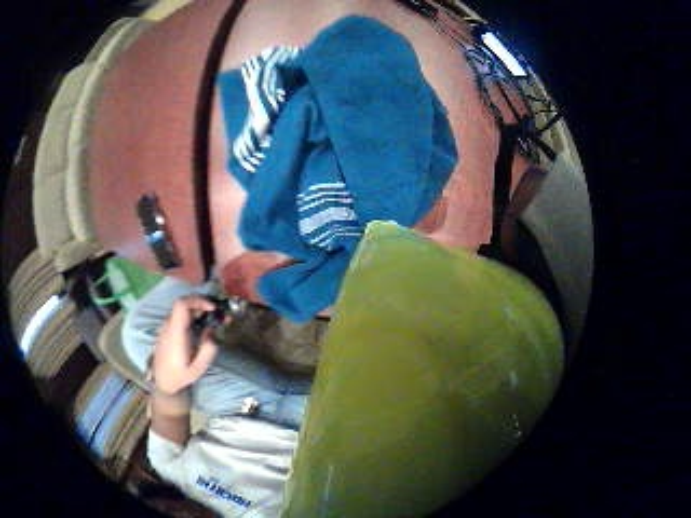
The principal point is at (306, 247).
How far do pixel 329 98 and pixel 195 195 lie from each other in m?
0.236

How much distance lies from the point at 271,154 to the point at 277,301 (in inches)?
8.10

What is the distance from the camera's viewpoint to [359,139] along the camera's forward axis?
0.130 m

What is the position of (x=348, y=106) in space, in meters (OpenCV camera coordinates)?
(0.037, -0.126, 0.117)

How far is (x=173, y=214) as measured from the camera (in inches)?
9.95

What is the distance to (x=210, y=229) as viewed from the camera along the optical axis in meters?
0.279

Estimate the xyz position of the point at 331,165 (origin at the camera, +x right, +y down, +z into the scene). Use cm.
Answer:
(2.3, -7.8, 14.6)

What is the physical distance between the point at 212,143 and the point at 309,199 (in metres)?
0.169

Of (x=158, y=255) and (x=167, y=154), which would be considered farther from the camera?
(x=158, y=255)

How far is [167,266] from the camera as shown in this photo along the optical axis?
0.296 m

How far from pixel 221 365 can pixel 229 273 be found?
278 millimetres

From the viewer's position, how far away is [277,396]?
1.158 ft

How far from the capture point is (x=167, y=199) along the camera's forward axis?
0.798 ft

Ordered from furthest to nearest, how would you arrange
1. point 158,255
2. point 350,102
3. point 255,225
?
point 158,255 → point 255,225 → point 350,102

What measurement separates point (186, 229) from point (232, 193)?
128 millimetres

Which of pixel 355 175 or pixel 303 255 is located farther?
pixel 303 255

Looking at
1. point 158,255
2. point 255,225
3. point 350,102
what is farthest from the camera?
point 158,255

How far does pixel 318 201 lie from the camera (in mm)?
165

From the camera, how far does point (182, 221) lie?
0.832 ft

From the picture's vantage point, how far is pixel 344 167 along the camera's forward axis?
5.60 inches

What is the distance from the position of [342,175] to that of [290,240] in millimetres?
89

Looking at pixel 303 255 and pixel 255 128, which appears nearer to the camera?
pixel 255 128

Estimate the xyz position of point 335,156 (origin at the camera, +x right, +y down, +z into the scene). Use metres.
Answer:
(0.027, -0.086, 0.143)
